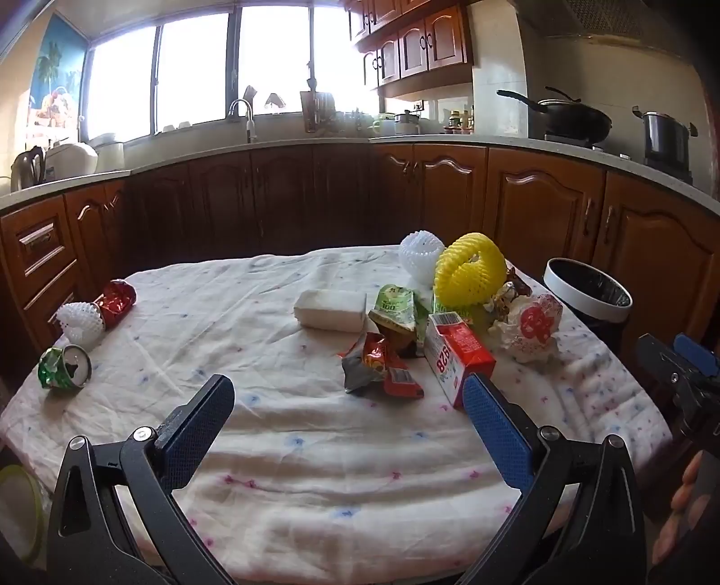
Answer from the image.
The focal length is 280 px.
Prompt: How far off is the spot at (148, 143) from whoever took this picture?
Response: I'd say 1401 millimeters.

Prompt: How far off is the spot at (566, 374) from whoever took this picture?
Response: I'd say 219 millimeters.

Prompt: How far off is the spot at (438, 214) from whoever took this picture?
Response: I'd say 1137 millimeters.

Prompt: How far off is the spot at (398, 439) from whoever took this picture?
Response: I'd say 188 millimeters.

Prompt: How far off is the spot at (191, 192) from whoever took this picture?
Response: I'd say 1235 millimeters.

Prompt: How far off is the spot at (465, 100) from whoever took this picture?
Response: I'd say 1313 millimeters.

